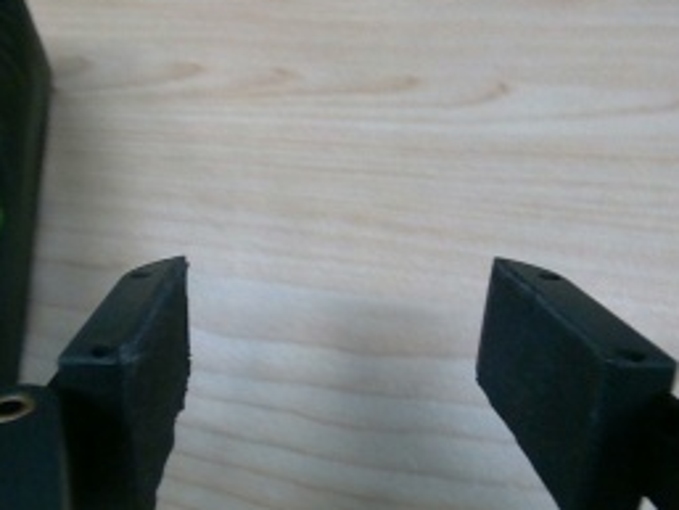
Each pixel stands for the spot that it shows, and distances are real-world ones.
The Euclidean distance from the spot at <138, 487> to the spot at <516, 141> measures 0.174m.
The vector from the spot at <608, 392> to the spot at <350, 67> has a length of 0.182m.
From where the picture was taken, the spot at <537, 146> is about 0.205m away.
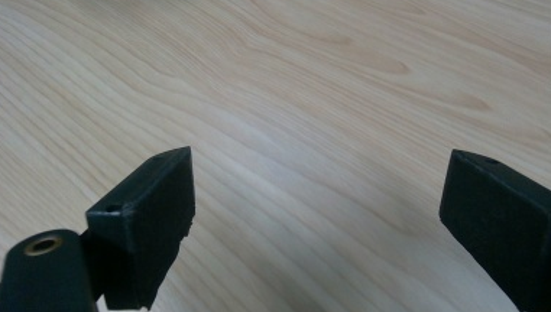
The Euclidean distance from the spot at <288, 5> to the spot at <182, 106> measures 0.116m.
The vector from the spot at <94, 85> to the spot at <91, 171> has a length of 0.061m.
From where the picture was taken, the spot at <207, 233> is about 0.139m away.
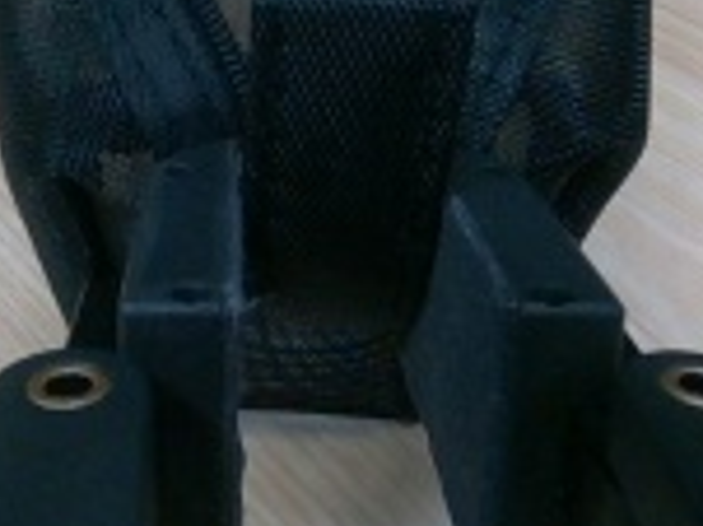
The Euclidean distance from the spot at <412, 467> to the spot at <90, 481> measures 0.092m.
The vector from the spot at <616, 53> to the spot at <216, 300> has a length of 0.056m.
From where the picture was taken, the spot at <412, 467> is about 0.150m away.
